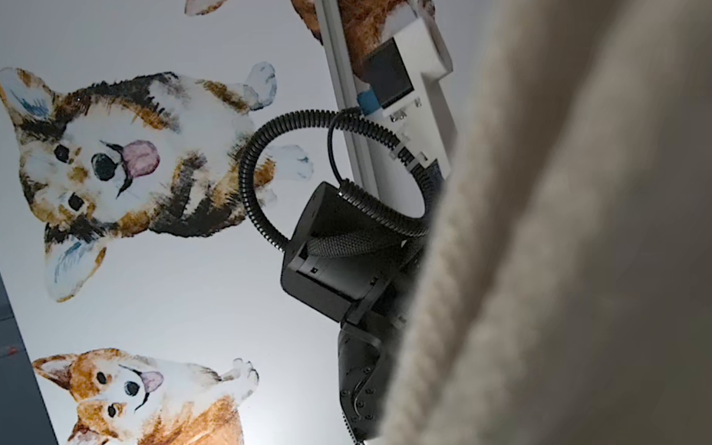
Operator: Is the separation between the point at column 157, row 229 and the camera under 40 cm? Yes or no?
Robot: no
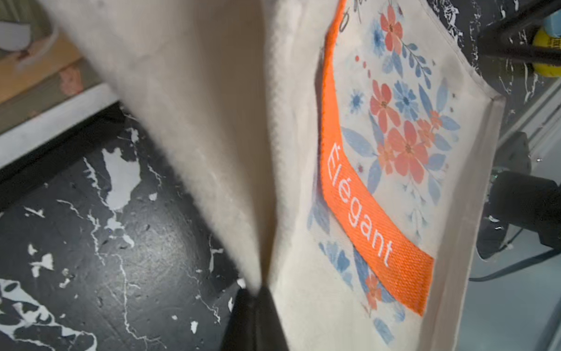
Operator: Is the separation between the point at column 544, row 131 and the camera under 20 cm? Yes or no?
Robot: no
